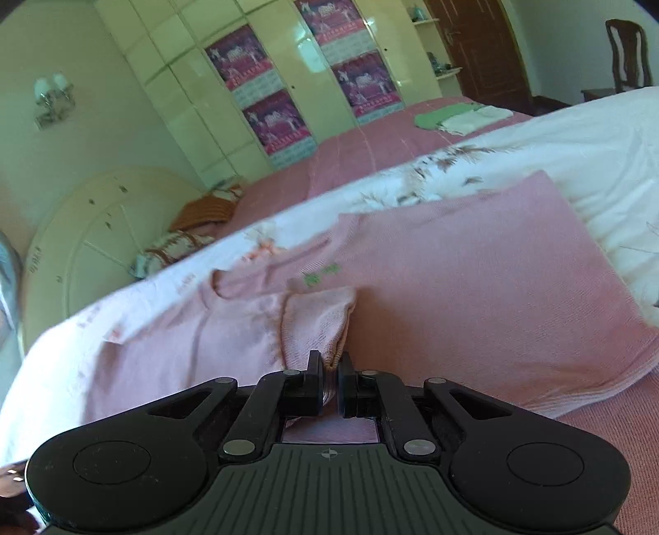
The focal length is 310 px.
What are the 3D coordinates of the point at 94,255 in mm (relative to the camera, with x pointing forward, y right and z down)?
(1123, -1100, -141)

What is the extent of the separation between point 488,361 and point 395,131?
4.677 feet

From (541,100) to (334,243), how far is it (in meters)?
3.37

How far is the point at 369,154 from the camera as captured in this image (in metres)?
1.19

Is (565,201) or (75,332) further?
(75,332)

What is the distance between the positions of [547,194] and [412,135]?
3.770ft

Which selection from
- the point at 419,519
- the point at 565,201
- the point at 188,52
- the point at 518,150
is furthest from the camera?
the point at 188,52

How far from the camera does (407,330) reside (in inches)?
7.11

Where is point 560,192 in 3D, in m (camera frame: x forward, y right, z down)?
(0.182, 0.180, -0.072)

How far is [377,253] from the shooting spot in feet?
0.81

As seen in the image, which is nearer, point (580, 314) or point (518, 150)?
point (580, 314)

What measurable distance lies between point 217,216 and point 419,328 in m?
1.59

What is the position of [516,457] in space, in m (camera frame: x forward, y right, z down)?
(0.048, 0.038, 0.036)

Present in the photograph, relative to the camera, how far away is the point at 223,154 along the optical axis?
2.21 m

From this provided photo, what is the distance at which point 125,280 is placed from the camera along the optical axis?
1273mm

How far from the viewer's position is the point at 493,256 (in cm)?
18.6

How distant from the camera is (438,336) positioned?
167mm

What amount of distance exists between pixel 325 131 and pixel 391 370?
2.33 meters

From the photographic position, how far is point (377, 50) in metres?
1.74

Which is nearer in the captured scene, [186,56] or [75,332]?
[75,332]

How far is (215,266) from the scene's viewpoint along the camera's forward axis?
15.42 inches

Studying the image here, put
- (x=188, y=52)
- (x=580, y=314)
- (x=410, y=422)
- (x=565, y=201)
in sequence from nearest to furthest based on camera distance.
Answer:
1. (x=410, y=422)
2. (x=580, y=314)
3. (x=565, y=201)
4. (x=188, y=52)

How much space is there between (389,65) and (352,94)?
1.212 ft
